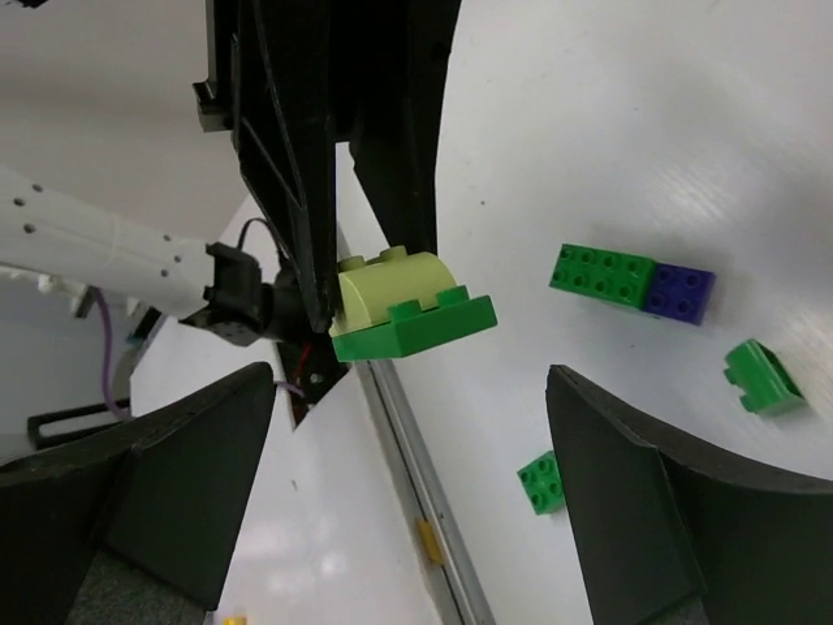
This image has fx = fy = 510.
gripper close to the small green plastic brick @ x=612, y=276: should it move right or left to back off?
Answer:
Left
Please say whether the cream rounded studded plastic brick @ x=397, y=276 appears left or right of the small green plastic brick @ x=612, y=276 in the photo.
Answer:
Left
With a forward move of 12 inches, do the fingertips end up short of where they'd be level with the small green plastic brick @ x=612, y=276? (Y/N)
Answer:
N
quick depth q: does the small green plastic brick @ x=612, y=276 need to go farther from the cam or closer to the cam to get to the cream rounded studded plastic brick @ x=397, y=276?
Answer:
Closer
